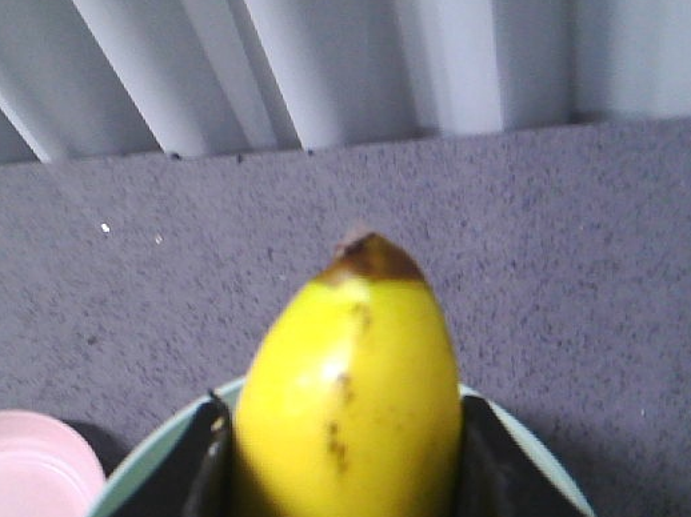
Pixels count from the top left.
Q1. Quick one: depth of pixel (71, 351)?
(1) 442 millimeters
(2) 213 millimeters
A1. 1

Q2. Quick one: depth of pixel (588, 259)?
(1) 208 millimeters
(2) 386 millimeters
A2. 2

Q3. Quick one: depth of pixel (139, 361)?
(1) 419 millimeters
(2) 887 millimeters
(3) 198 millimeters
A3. 1

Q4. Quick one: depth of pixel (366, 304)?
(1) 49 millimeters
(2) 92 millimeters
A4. 2

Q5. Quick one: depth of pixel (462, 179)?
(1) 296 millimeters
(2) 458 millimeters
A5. 2

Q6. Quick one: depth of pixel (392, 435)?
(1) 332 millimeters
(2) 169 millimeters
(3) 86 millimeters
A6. 3

